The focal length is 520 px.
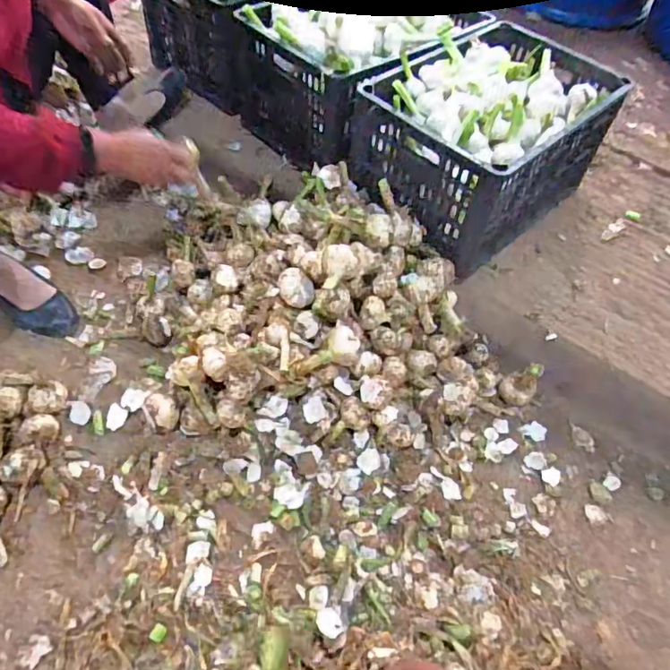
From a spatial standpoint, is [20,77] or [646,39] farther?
[646,39]

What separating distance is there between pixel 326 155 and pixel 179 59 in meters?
0.477

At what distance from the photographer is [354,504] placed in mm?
778

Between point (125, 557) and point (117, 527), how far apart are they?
4.7cm

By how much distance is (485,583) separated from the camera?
28.48 inches

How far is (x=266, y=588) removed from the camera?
2.322 feet

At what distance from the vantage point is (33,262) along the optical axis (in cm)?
99.9

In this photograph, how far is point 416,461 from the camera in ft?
2.727

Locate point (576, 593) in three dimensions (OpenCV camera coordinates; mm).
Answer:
(349, 374, 752)

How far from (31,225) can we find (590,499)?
114.3 cm

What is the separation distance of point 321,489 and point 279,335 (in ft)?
0.790

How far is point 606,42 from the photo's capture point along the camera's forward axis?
4.827 ft

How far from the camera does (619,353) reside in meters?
0.849

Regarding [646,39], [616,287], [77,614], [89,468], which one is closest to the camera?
[77,614]

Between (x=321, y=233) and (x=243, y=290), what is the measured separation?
172mm

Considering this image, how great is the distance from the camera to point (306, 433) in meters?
0.804

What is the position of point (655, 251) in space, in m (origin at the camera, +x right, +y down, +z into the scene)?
(0.612, -0.160, 0.994)

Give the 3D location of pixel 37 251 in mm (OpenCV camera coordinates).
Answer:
(-582, -164, 1017)

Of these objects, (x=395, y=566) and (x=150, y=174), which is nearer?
(x=395, y=566)

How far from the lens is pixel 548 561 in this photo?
2.544 ft

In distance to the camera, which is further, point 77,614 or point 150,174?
point 150,174

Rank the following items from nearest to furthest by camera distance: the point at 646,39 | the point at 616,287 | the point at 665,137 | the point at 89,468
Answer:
1. the point at 89,468
2. the point at 616,287
3. the point at 665,137
4. the point at 646,39

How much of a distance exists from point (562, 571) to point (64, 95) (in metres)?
1.317
